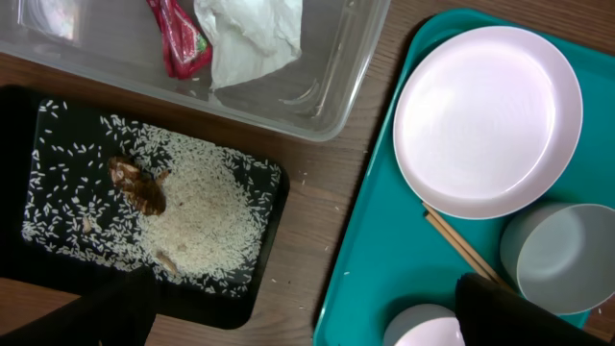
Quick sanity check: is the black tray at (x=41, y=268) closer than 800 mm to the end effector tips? yes
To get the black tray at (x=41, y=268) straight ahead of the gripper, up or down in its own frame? down
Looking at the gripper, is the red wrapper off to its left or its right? left
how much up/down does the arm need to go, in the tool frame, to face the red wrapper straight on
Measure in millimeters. 51 mm up
